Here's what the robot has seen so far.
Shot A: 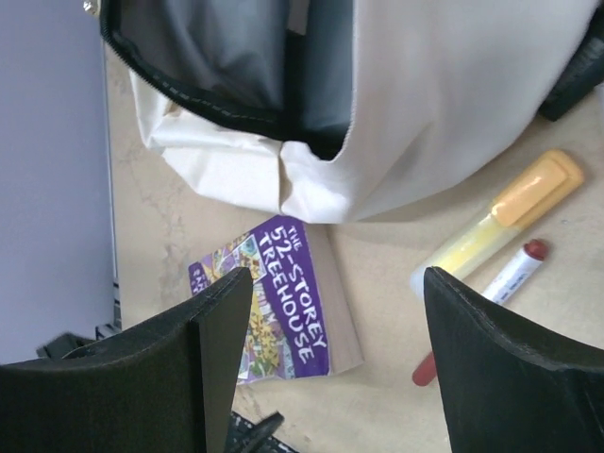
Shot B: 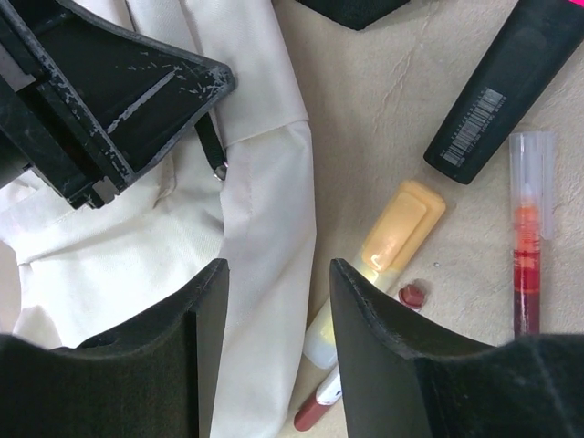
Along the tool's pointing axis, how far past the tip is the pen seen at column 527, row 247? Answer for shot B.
12 mm more.
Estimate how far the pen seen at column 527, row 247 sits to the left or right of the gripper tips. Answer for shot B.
Roughly 102 mm right for the pen seen at column 527, row 247.
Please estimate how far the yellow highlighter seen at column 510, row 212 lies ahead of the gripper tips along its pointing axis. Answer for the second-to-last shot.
62 mm.
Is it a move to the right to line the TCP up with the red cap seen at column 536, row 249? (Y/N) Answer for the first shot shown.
Y
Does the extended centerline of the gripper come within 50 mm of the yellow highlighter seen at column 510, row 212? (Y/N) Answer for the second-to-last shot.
N
